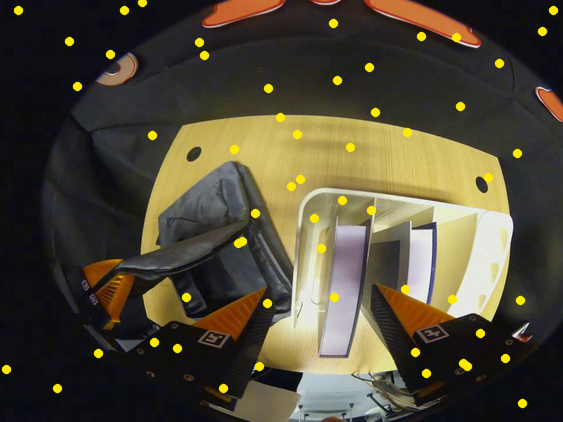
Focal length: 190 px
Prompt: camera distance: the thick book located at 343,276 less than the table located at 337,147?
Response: Yes.

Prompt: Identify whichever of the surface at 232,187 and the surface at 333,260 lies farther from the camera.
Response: The surface at 232,187.

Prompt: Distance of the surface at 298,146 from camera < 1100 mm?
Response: Yes.

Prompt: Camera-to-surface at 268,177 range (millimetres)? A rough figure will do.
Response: 459 mm.

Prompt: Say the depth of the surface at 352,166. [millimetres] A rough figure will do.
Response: 413 mm.

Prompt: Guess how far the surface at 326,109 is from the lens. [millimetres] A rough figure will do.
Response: 438 mm.

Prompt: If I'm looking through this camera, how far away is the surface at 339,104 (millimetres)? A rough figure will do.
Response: 401 mm.

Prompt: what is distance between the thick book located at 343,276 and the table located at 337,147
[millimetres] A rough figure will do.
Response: 391 mm.

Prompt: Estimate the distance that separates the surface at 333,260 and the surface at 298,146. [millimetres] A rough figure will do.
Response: 393 mm.

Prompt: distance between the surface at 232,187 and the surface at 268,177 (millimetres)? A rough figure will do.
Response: 100 mm.

